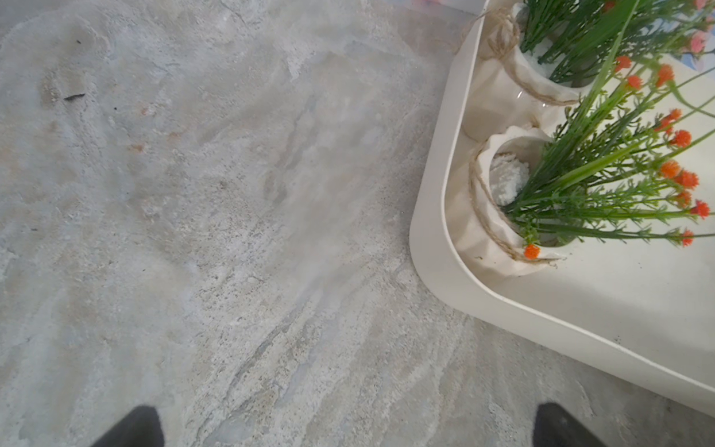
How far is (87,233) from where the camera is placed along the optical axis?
243 millimetres

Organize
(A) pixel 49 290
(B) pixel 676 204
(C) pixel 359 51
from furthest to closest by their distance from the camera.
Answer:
(C) pixel 359 51, (A) pixel 49 290, (B) pixel 676 204

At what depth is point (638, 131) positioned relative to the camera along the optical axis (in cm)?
21.6

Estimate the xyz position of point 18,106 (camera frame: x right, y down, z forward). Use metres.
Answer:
(-0.230, -0.075, 0.251)

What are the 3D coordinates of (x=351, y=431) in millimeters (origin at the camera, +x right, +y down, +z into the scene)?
(-4, 124, 253)

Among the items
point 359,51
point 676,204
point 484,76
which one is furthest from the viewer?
point 359,51

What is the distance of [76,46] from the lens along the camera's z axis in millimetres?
273

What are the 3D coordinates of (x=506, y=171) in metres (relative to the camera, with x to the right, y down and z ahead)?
(0.102, -0.034, 0.266)

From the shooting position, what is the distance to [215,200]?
10.63 inches

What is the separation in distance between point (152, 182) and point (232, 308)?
0.325 feet

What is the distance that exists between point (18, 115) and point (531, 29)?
368mm

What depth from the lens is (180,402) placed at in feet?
0.761

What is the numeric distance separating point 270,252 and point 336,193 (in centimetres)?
6.5

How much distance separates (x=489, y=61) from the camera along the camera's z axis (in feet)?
0.952

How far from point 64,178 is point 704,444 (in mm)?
512

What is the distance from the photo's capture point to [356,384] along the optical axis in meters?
0.262

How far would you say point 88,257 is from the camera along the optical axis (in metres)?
0.239

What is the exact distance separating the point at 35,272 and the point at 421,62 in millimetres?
331

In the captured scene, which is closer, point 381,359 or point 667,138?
point 667,138

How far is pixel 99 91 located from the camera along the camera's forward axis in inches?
10.59

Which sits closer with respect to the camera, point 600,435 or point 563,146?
point 563,146

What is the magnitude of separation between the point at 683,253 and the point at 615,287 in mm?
94

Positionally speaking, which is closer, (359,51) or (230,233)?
(230,233)
